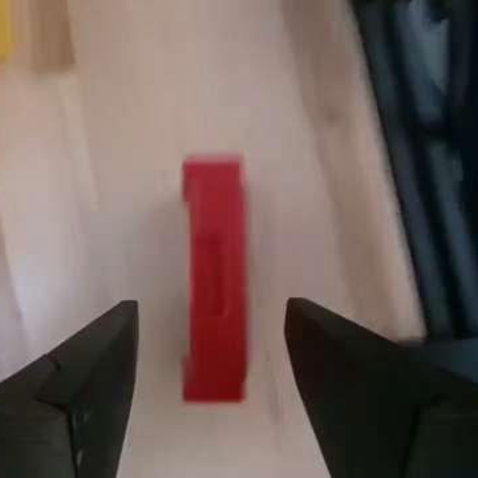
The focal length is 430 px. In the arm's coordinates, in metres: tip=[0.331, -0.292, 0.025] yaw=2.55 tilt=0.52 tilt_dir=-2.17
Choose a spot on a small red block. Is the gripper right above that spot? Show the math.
Small red block: pixel (214, 271)
Where the gripper would land: (216, 318)
Offset right in the picture: about -0.001 m
Offset up in the picture: about 0.012 m
Picture right, in the arm's axes = (cos(yaw), sin(yaw)) = (cos(2.55), sin(2.55)) = (-0.830, 0.558)
Picture up, in the arm's axes = (-sin(yaw), cos(yaw)) = (-0.558, -0.830)
Move = offset right * picture right + offset up * picture up = -0.001 * (-0.830, 0.558) + 0.012 * (-0.558, -0.830) = (-0.006, -0.011) m
New position = tip + move = (0.331, -0.292) + (-0.006, -0.011) = (0.325, -0.303) m
Length of the move = sqrt((-0.006)^2 + (-0.011)^2) = 0.013 m
Lined up (within 0.02 m)? 0.013 < 0.02, so yes
